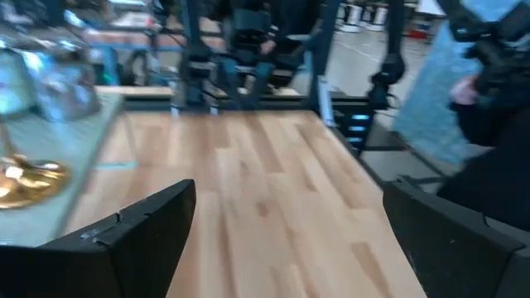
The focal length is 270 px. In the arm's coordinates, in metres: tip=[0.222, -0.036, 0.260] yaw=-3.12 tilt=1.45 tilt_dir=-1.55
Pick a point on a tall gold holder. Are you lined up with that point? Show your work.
Tall gold holder: pixel (34, 179)
Where the gripper would land if lowered straight down: below the image
Error right in the image ≈ -0.220 m
Error up in the image ≈ 0.116 m
Image right, in the arm's axes = (cos(yaw), sin(yaw)) = (cos(-3.12), sin(-3.12)) = (-1.000, -0.022)
Image up, in the arm's axes = (-sin(yaw), cos(yaw)) = (0.022, -1.000)
Move = error right × image right + error up × image up = -0.220 × (-1.000, -0.022) + 0.116 × (0.022, -1.000) = (0.223, -0.111) m
New position = tip + move = (0.222, -0.036) + (0.223, -0.111) = (0.445, -0.147) m
Distance to move = √(0.223² + (-0.111)²) = 0.249 m
Lined up (within 0.02 m)? 0.249 ≥ 0.02, so no
